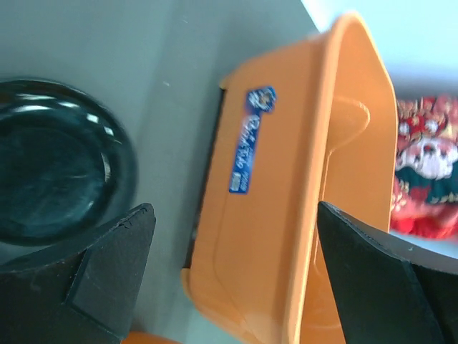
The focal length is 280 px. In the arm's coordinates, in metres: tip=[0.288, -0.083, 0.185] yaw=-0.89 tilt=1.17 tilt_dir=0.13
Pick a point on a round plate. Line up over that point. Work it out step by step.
Round plate: at (69, 164)
Going straight down, the gripper lands at: (105, 198)
Error right in the image ≈ -0.027 m
Error up in the image ≈ 0.029 m
Image right, in the arm's axes = (cos(yaw), sin(yaw)) = (cos(-0.89), sin(-0.89)) = (0.629, -0.777)
Image up, in the arm's axes = (-sin(yaw), cos(yaw)) = (0.777, 0.629)
Move = error right * image right + error up * image up = -0.027 * (0.629, -0.777) + 0.029 * (0.777, 0.629) = (0.006, 0.039) m
Target = tip + move = (0.288, -0.083) + (0.006, 0.039) = (0.294, -0.044) m
Distance to move = sqrt(0.006^2 + 0.039^2) = 0.039 m
Lined up before the move (within 0.02 m)? 0.039 >= 0.02, so no
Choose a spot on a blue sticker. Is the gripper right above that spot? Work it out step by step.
Blue sticker: at (261, 99)
Going straight down, the gripper lands at: (105, 198)
Error right in the image ≈ 0.131 m
Error up in the image ≈ 0.101 m
Image right, in the arm's axes = (cos(yaw), sin(yaw)) = (cos(-0.89), sin(-0.89)) = (0.629, -0.777)
Image up, in the arm's axes = (-sin(yaw), cos(yaw)) = (0.777, 0.629)
Move = error right * image right + error up * image up = 0.131 * (0.629, -0.777) + 0.101 * (0.777, 0.629) = (0.161, -0.038) m
Target = tip + move = (0.288, -0.083) + (0.161, -0.038) = (0.449, -0.121) m
Distance to move = sqrt(0.161^2 + (-0.038)^2) = 0.165 m
Lined up (within 0.02 m)? 0.165 >= 0.02, so no
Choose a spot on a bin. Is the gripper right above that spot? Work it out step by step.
Bin: at (310, 103)
Going straight down, the gripper lands at: (105, 198)
Error right in the image ≈ 0.120 m
Error up in the image ≈ 0.084 m
Image right, in the arm's axes = (cos(yaw), sin(yaw)) = (cos(-0.89), sin(-0.89)) = (0.629, -0.777)
Image up, in the arm's axes = (-sin(yaw), cos(yaw)) = (0.777, 0.629)
Move = error right * image right + error up * image up = 0.120 * (0.629, -0.777) + 0.084 * (0.777, 0.629) = (0.141, -0.040) m
Target = tip + move = (0.288, -0.083) + (0.141, -0.040) = (0.429, -0.123) m
Distance to move = sqrt(0.141^2 + (-0.040)^2) = 0.147 m
Lined up (within 0.02 m)? 0.147 >= 0.02, so no
